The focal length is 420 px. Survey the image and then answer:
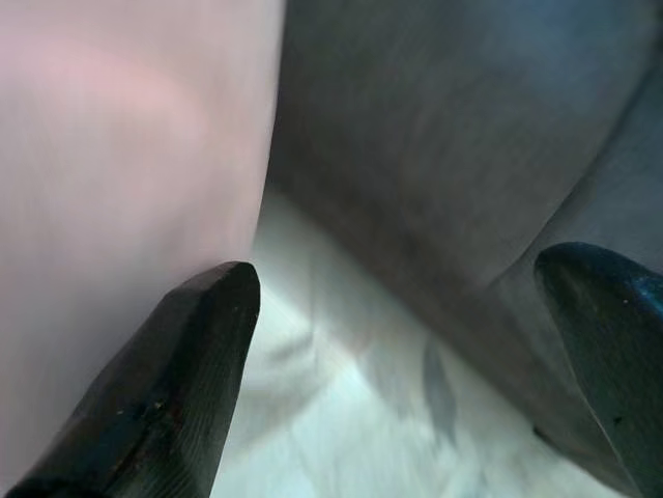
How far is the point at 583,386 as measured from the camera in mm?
89

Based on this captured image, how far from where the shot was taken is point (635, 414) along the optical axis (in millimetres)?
73

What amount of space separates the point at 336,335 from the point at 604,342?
2.377ft

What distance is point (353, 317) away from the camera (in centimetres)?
80.7

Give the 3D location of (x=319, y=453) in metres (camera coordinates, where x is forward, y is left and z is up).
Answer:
(0.732, 0.019, -0.375)

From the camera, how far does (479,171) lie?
423 millimetres

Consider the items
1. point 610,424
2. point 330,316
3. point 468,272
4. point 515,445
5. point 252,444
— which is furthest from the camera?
point 515,445

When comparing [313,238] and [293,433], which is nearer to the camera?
[293,433]

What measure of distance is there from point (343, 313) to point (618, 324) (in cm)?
73.7

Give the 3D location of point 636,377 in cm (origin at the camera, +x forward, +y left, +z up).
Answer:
(7.1, -5.3, -2.3)

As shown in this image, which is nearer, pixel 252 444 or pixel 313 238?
pixel 252 444

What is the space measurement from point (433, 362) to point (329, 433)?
26.0 centimetres

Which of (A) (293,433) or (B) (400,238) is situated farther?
(A) (293,433)

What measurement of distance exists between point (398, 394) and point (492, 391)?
0.238 meters

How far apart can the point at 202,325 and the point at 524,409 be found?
0.826 m

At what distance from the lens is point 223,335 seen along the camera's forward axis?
3.00 inches

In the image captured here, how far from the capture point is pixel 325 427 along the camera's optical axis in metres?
0.744

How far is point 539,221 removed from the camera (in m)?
0.458

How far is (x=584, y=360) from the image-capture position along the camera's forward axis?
0.284 feet

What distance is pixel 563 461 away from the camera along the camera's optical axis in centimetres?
94.8

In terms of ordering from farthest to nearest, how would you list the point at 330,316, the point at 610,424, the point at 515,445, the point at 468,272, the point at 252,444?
1. the point at 515,445
2. the point at 330,316
3. the point at 252,444
4. the point at 468,272
5. the point at 610,424

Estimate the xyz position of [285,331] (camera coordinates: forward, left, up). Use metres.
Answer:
(0.744, 0.081, -0.160)

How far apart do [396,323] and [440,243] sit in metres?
0.417
